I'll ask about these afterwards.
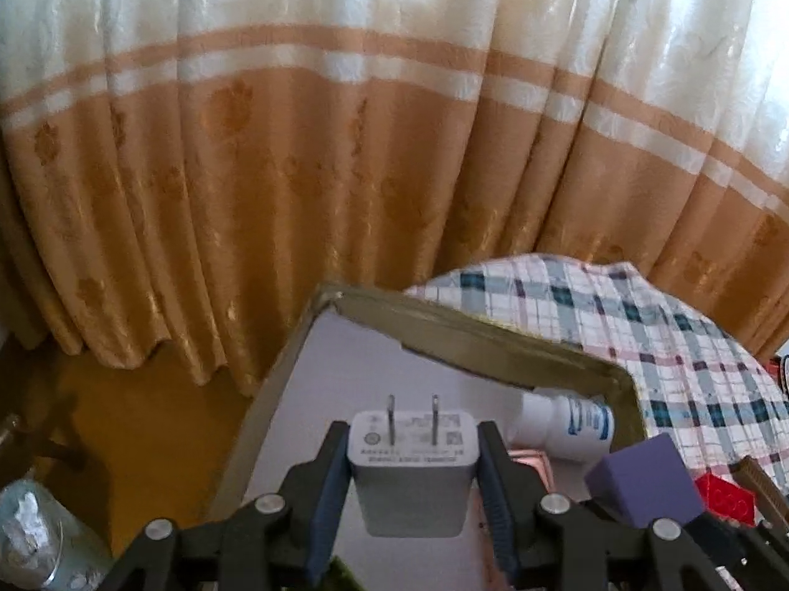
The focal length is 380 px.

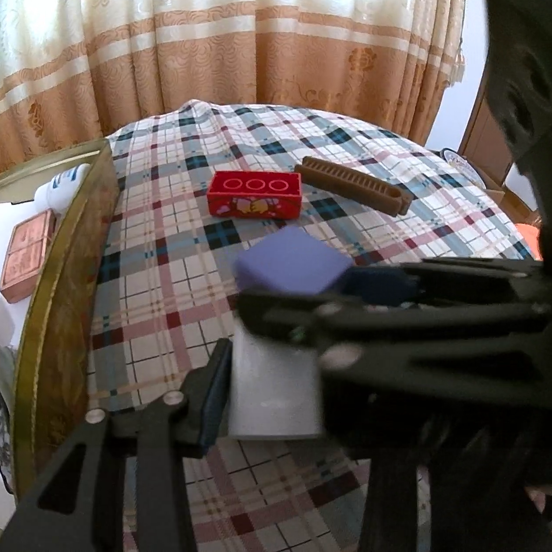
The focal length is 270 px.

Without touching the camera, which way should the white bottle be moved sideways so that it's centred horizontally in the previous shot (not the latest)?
left
